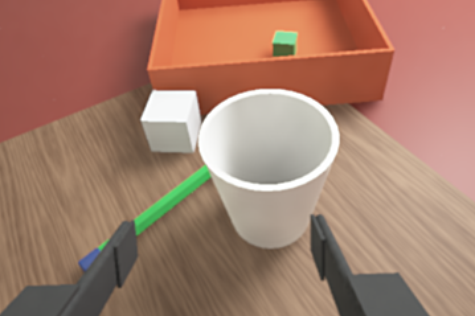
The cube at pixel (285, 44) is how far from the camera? 373 mm
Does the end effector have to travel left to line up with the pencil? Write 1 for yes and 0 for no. 1
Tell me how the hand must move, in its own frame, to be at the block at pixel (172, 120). left by 45 mm / up by 21 mm / forward by 146 mm
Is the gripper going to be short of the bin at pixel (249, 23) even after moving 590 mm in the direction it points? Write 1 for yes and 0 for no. 0
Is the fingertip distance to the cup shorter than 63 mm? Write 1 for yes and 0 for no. 0
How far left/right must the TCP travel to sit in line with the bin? right by 14 mm
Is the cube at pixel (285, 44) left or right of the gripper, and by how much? right by 46 mm
